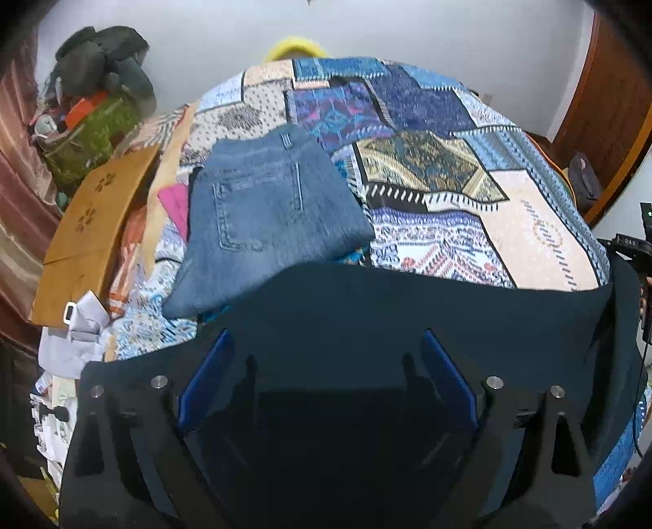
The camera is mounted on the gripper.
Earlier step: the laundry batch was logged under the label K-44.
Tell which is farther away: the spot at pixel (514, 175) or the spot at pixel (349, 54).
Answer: spot at pixel (349, 54)
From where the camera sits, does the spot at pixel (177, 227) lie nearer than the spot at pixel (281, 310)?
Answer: no
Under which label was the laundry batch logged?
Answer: The laundry batch was logged under the label K-44.
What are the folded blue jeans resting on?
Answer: The patchwork bed cover
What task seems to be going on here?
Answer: Folding clothes on a bed
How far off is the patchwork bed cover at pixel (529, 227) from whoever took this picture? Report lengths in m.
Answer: 0.266
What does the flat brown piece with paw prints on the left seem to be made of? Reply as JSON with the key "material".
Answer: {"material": "cardboard"}
